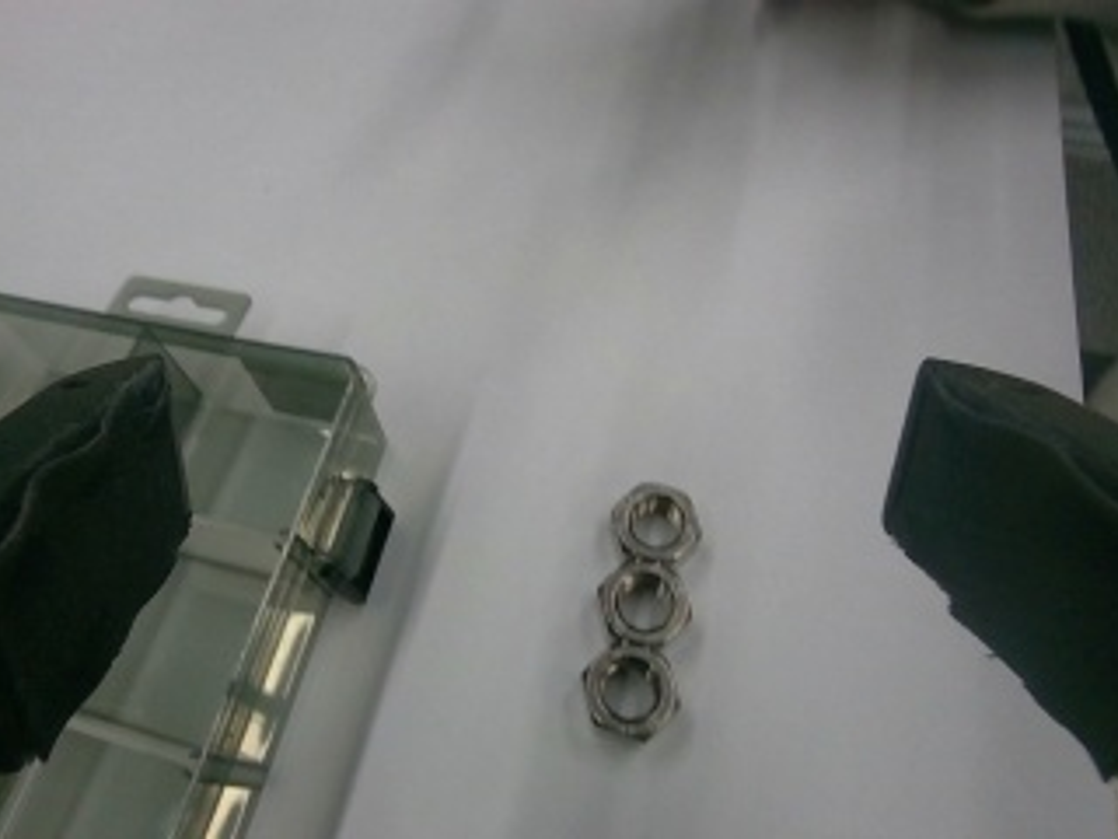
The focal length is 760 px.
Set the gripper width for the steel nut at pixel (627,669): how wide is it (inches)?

I'd put it at 0.8 inches.

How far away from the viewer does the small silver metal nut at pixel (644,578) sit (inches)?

The small silver metal nut at pixel (644,578) sits about 7.6 inches away.

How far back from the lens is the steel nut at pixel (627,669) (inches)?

Somewhere near 7.3 inches.

